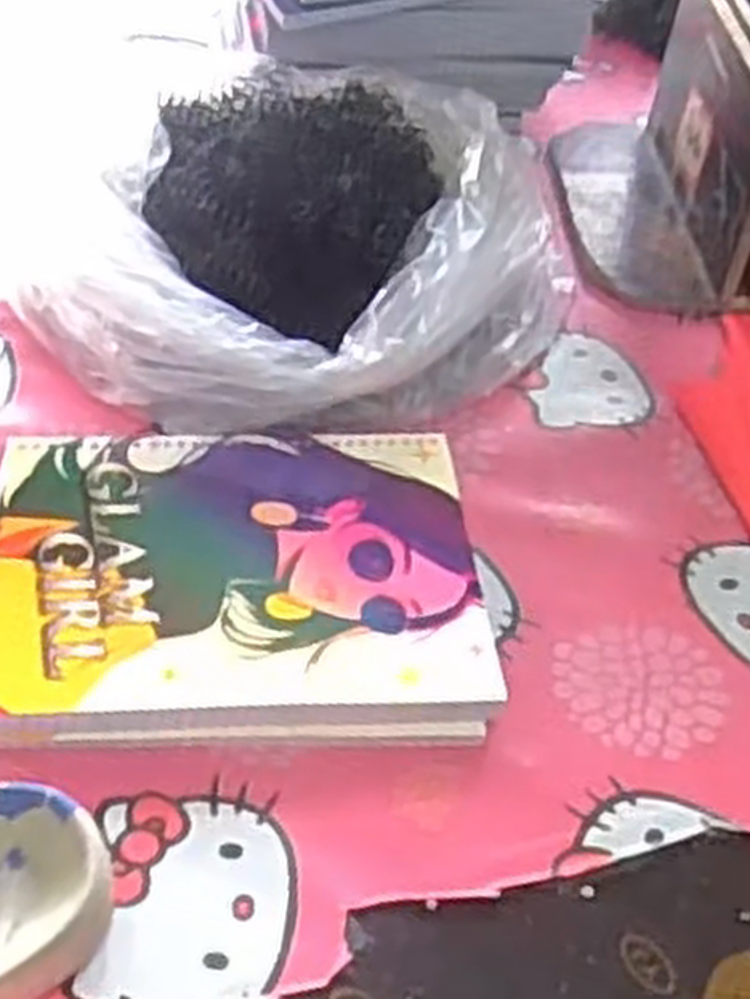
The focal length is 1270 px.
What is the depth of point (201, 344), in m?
0.59
